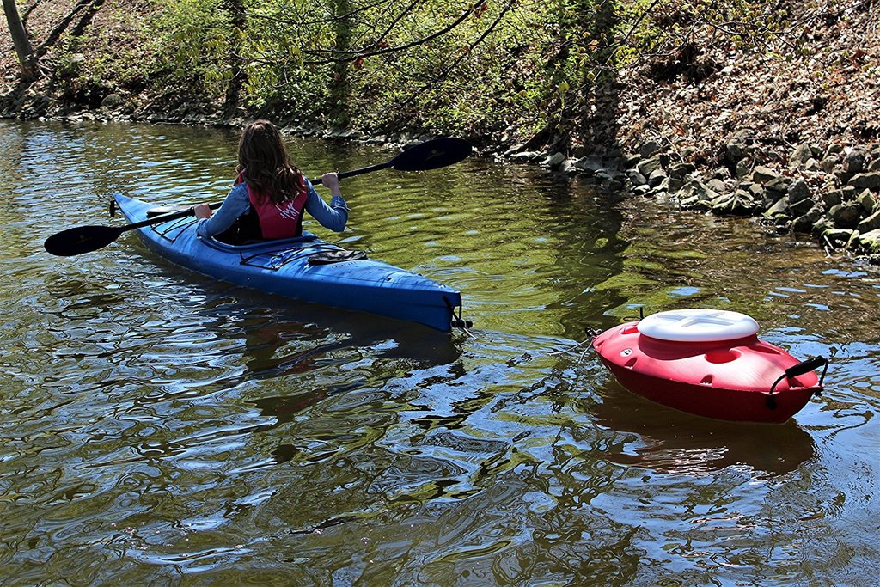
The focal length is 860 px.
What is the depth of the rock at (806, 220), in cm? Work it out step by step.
Opposite edges: (814, 209), (796, 232)
Physical size ≈ 25.3 cm
Size in the image = sqrt((814 - 796)^2 + (232 - 209)^2) = 29 px
Distance = focal length * physical size / size in the image = 860 * 25.3 / 29 = 750.3 cm
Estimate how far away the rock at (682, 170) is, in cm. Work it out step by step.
Opposite edges: (669, 171), (694, 170)
Physical size ≈ 27.8 cm
Size in the image = sqrt((694 - 669)^2 + (171 - 170)^2) = 25 px
Distance = focal length * physical size / size in the image = 860 * 27.8 / 25 = 956.3 cm
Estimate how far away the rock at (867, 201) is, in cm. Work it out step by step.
Opposite edges: (859, 193), (872, 212)
Physical size ≈ 18.9 cm
Size in the image = sqrt((872 - 859)^2 + (212 - 193)^2) = 23 px
Distance = focal length * physical size / size in the image = 860 * 18.9 / 23 = 706.7 cm
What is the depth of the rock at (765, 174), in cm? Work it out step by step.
Opposite edges: (751, 173), (779, 175)
Physical size ≈ 26.8 cm
Size in the image = sqrt((779 - 751)^2 + (175 - 173)^2) = 28 px
Distance = focal length * physical size / size in the image = 860 * 26.8 / 28 = 823.1 cm
